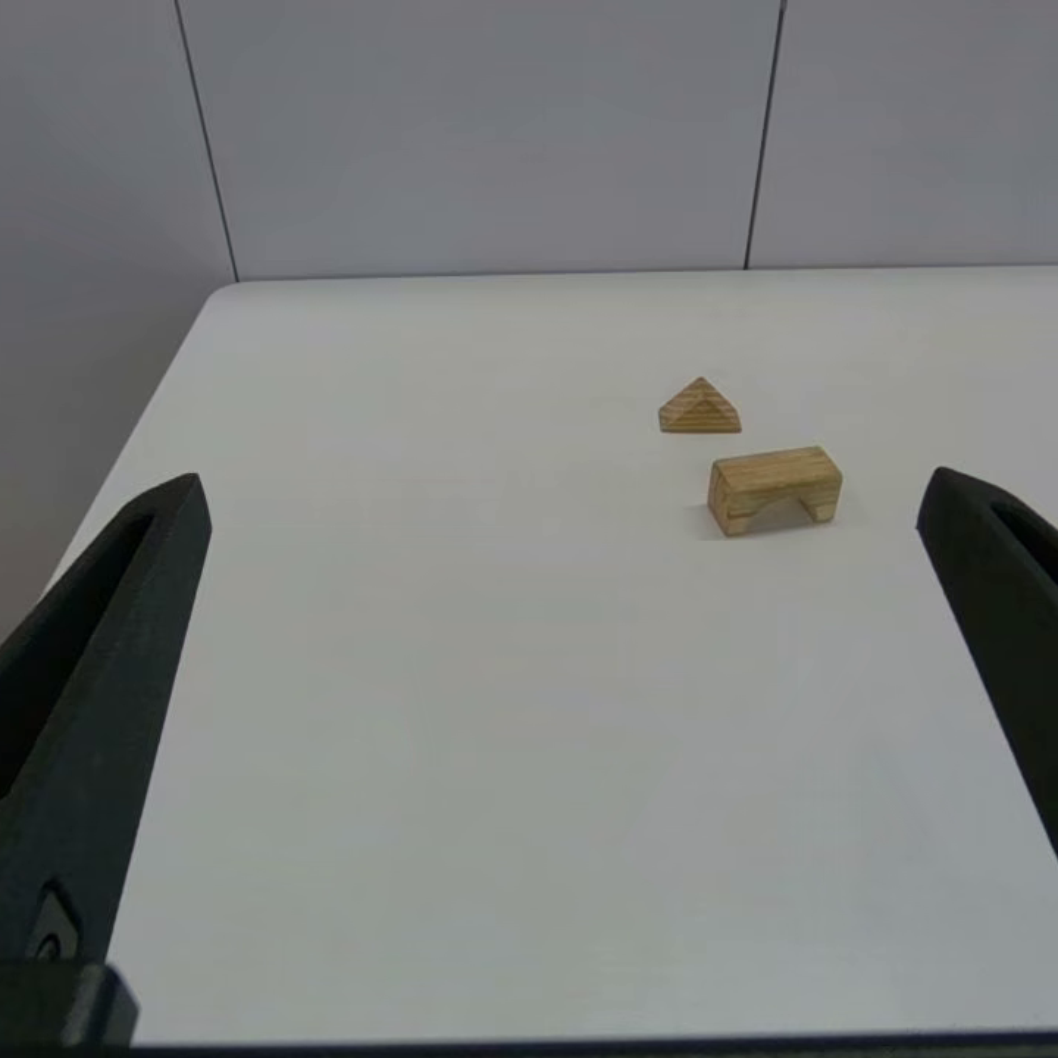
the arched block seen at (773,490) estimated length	6.8 cm
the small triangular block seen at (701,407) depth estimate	55.8 cm
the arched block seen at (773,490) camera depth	47.3 cm
